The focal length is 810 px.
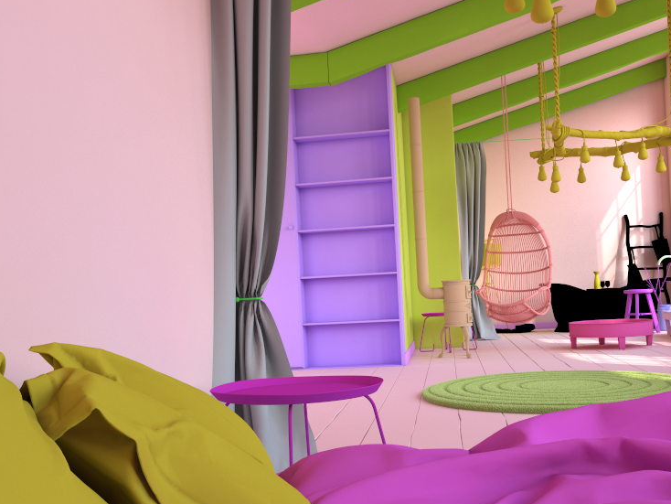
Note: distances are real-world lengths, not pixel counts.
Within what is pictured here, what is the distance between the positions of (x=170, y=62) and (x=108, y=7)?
1.85 ft

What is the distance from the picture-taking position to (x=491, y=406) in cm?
484

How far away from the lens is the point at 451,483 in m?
1.46

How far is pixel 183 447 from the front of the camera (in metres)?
1.17

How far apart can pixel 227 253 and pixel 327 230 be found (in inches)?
185

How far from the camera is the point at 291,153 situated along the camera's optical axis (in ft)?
27.0

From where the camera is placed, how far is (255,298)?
11.6 feet

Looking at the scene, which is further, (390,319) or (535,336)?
(535,336)

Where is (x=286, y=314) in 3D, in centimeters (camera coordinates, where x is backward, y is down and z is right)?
(-816, 63, -49)

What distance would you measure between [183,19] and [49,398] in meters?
2.44

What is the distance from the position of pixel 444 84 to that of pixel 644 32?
129 inches

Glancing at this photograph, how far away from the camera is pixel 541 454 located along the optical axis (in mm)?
1502

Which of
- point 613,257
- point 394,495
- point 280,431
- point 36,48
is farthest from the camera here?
point 613,257

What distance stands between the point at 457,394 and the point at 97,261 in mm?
3506

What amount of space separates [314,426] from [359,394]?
6.95ft

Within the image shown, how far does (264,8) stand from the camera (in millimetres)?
3584

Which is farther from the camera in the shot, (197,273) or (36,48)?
(197,273)

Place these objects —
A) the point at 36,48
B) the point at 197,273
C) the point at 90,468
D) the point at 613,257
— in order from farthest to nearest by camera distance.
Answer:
the point at 613,257 > the point at 197,273 > the point at 36,48 > the point at 90,468

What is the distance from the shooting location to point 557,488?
4.41ft

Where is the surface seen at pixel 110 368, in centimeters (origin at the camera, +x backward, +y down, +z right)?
(-159, 23, -45)

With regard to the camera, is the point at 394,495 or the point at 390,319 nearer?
the point at 394,495

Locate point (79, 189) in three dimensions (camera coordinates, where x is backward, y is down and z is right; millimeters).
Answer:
(-2215, -170, -704)

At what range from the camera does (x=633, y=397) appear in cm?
482
